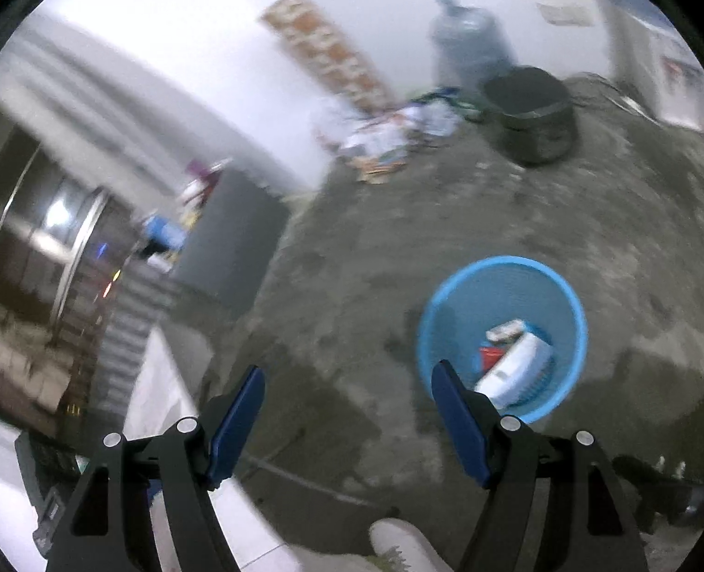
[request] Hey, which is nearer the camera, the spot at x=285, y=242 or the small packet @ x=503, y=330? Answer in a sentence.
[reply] Of the spot at x=285, y=242 and the small packet @ x=503, y=330, nearest the camera position is the small packet @ x=503, y=330.
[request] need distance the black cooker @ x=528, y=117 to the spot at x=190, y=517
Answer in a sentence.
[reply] In the real scene, the black cooker @ x=528, y=117 and the spot at x=190, y=517 are separated by 77.0 cm, point to point.
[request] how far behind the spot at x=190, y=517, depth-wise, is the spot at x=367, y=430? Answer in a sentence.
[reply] Relative to the camera, the spot at x=367, y=430 is deeper than the spot at x=190, y=517 by 59.7 cm.
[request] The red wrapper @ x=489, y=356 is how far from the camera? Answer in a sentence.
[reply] The red wrapper @ x=489, y=356 has a depth from the camera of 48.9 cm.
